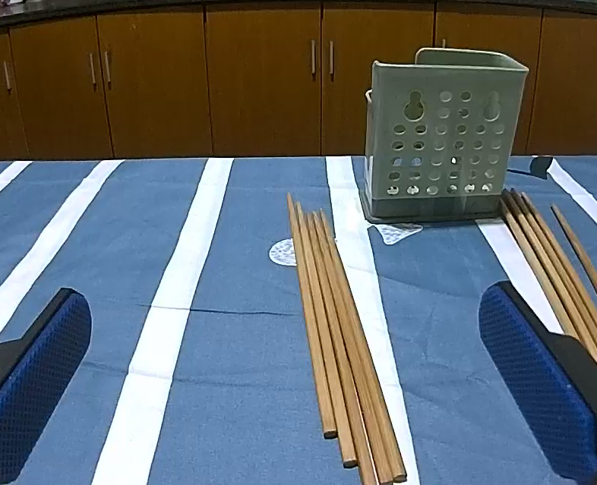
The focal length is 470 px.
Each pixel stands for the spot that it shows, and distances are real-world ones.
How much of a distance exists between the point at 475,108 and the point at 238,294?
24.0 cm

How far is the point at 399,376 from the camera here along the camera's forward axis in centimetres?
27.1

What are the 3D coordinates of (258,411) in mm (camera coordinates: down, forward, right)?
(96, 251, -21)

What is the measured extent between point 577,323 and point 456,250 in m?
0.126

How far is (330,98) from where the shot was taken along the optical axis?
1524mm

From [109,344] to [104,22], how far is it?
1.426 meters

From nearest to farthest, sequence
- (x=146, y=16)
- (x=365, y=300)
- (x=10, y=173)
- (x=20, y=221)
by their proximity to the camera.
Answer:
(x=365, y=300) < (x=20, y=221) < (x=10, y=173) < (x=146, y=16)

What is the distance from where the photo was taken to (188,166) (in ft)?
1.671

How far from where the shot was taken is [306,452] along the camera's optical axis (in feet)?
0.751

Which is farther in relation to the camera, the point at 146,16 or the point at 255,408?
the point at 146,16

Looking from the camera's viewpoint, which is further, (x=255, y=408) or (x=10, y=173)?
(x=10, y=173)

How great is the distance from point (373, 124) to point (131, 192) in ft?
0.826

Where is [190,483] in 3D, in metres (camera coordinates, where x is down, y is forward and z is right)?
(0.124, 0.210, -0.052)

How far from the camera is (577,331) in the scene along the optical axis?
0.927 ft

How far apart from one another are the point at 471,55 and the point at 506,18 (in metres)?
1.274

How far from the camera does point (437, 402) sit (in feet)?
0.827

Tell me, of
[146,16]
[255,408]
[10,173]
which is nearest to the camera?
[255,408]

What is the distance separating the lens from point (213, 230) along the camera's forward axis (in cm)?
40.6

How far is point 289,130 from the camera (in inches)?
62.47

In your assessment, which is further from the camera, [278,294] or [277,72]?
[277,72]

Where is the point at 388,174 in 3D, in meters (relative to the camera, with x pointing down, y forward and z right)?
(-0.056, 0.393, 0.077)

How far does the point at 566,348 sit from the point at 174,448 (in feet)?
0.668

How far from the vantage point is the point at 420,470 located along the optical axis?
215 millimetres
